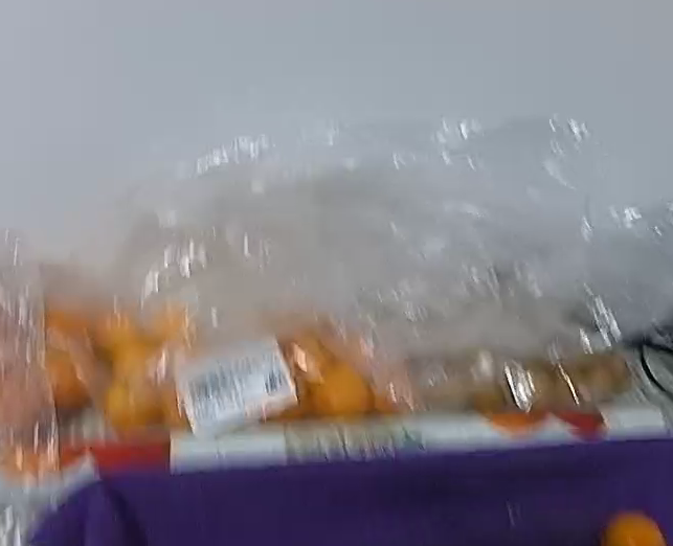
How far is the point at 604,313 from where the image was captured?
0.346 meters

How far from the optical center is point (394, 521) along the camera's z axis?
0.284 meters

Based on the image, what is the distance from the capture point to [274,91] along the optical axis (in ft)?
1.189

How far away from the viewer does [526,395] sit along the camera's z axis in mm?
369

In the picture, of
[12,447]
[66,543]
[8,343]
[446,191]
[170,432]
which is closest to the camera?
[66,543]

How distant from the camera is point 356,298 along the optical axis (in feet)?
1.173

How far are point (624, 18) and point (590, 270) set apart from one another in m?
0.199

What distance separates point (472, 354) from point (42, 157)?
27.0 cm

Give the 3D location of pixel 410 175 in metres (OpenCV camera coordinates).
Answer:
(0.042, -0.056, 0.359)

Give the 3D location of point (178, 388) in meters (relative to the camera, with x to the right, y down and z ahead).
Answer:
(-0.081, 0.059, 0.320)

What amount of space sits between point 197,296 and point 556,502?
8.49 inches

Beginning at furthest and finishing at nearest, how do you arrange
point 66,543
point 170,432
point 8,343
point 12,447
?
point 170,432, point 8,343, point 12,447, point 66,543

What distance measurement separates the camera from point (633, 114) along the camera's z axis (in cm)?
44.6

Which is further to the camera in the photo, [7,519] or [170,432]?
[170,432]

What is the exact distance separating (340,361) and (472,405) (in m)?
0.082

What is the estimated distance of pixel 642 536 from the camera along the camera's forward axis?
0.886 feet

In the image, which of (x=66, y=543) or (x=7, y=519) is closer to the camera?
(x=66, y=543)

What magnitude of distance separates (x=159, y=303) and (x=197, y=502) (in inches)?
4.36

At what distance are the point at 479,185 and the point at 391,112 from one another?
7.1 cm

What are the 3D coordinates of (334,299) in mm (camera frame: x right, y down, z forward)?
(-1, 15, 354)

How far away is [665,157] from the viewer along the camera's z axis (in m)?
0.474

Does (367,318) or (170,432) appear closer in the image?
(170,432)

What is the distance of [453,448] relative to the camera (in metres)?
0.298
